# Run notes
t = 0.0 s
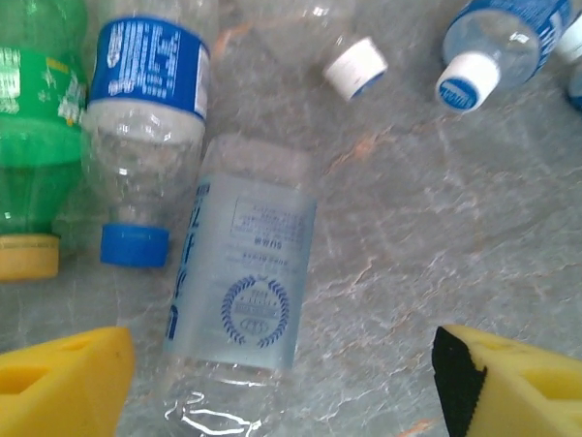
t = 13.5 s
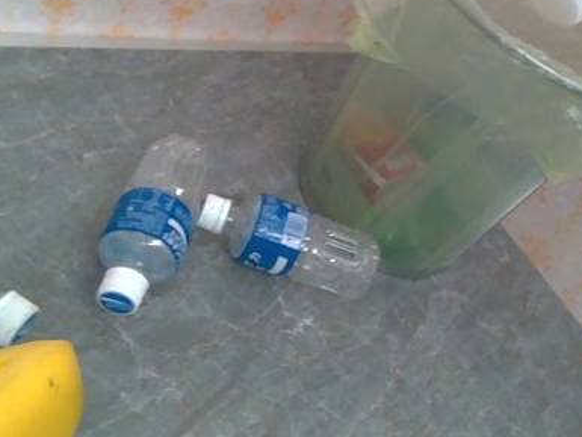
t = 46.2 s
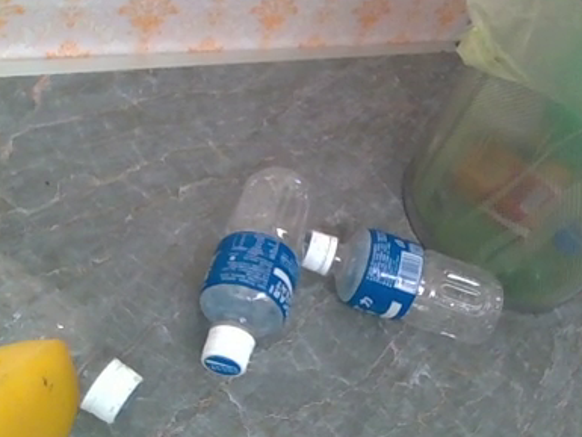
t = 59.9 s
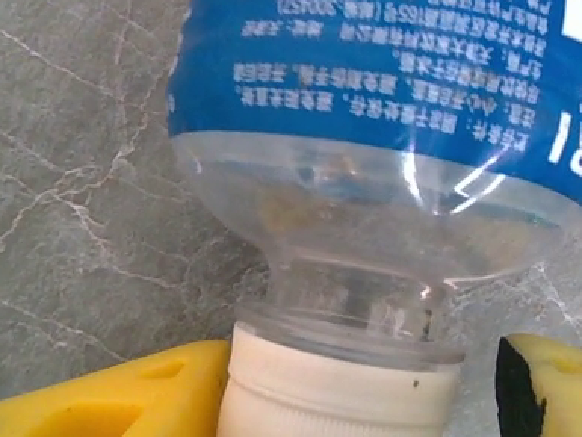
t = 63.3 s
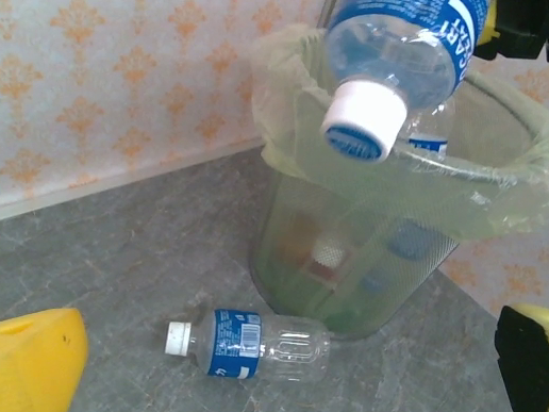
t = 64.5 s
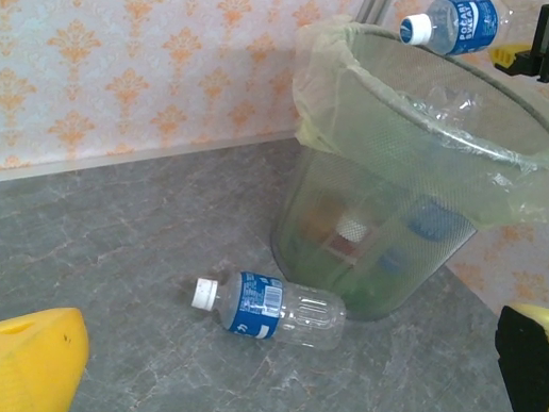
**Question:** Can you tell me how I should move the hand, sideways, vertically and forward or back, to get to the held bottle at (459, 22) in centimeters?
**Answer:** right by 17.1, up by 2.6, forward by 37.9

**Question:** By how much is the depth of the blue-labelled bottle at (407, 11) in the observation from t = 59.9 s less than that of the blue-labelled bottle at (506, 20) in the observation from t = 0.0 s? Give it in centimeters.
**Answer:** 16.1

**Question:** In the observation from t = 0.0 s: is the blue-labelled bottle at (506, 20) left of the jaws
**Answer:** No.

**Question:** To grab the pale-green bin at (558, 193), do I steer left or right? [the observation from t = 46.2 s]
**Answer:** right

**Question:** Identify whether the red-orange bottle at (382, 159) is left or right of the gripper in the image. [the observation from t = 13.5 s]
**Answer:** right

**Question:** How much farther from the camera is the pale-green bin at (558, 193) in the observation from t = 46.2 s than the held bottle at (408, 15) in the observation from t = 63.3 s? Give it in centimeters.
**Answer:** 28.7

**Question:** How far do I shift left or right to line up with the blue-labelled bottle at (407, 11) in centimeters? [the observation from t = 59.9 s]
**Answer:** right by 0.4

